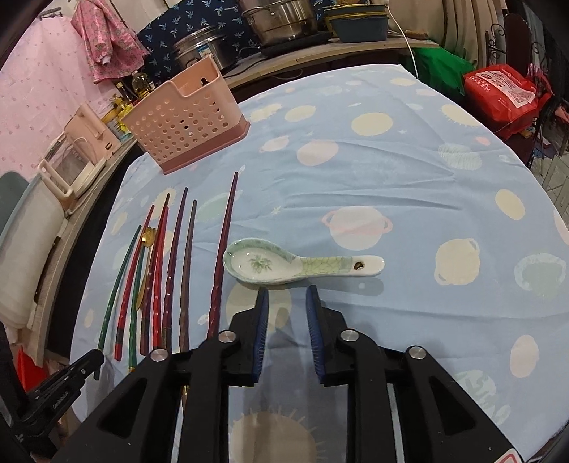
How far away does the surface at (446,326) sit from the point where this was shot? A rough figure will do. I'd say 10cm.
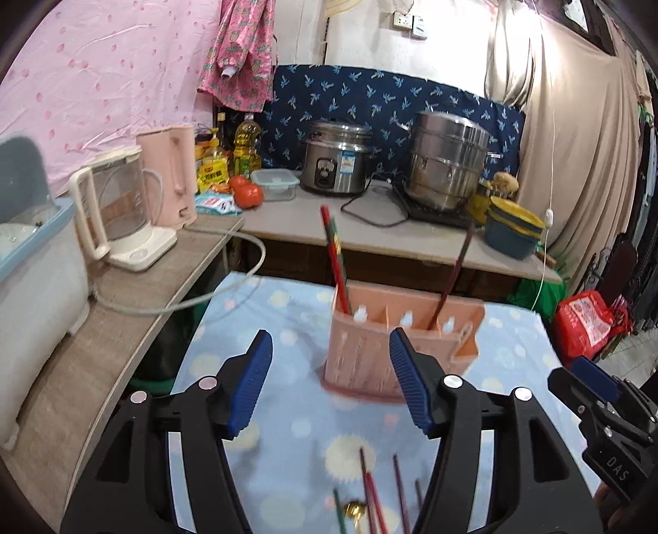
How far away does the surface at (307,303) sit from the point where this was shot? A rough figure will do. I'd say 47cm.
